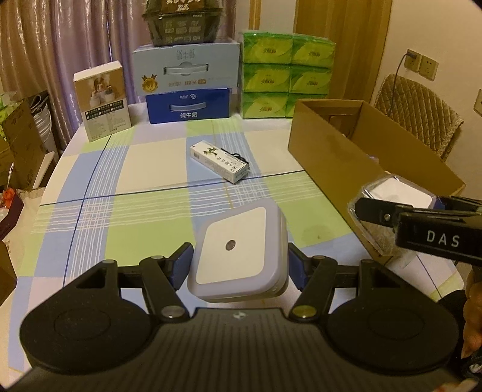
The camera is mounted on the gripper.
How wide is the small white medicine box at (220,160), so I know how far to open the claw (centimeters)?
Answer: 5 cm
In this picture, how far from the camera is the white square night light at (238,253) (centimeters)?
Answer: 12 cm
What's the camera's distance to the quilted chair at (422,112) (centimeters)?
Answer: 62 cm
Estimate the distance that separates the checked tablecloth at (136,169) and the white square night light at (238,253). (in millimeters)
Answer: 393 mm
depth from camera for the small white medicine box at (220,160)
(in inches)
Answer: 17 in
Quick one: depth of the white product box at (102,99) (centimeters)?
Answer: 46 cm
